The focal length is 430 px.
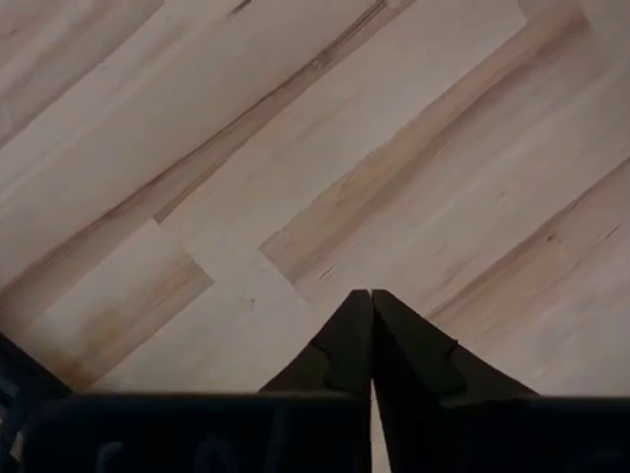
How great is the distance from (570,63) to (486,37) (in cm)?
4.7

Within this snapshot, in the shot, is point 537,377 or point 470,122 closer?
point 470,122

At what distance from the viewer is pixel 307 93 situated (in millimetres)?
205

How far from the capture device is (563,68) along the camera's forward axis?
208 mm

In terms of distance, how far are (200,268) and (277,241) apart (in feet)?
0.14

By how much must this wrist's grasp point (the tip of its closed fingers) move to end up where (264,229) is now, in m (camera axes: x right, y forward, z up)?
(-0.041, 0.111, 0.024)

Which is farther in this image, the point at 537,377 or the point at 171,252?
the point at 537,377

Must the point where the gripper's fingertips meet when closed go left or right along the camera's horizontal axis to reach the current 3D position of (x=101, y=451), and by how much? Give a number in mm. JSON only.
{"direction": "left", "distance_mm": 33}

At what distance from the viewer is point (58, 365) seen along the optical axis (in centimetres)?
23.0

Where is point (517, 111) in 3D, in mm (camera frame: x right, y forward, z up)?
(104, 212, 64)

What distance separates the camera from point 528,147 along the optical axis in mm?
217

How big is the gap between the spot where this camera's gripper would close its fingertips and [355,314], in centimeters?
2.2

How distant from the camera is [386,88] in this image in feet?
0.68

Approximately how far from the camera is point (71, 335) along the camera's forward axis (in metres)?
0.23

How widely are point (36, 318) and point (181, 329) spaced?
0.07 m

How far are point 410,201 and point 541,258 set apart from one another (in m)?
0.09

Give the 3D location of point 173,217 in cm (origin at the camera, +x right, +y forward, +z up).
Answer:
(-7.0, 21.5, 0.9)

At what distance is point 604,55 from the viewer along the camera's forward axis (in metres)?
0.21

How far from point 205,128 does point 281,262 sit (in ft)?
0.25

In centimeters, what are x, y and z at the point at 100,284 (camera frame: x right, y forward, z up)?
(-10.9, 22.1, -2.5)

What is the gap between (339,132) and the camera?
210 millimetres

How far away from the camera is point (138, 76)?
19.9 centimetres

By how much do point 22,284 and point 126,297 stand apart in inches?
1.98

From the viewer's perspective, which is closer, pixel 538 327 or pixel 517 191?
pixel 517 191

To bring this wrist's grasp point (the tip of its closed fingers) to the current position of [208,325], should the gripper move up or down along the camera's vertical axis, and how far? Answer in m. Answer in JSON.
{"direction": "down", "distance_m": 0.027}
